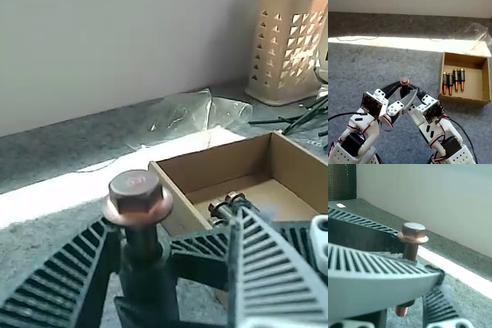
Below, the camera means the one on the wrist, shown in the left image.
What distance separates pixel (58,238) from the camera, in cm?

34.1 centimetres.

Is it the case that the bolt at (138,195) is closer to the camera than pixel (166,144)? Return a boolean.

True

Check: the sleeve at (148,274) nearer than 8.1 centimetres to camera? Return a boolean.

False

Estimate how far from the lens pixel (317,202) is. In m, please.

0.385 metres.

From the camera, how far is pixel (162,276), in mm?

128 millimetres.

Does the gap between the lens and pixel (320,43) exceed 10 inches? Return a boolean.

True

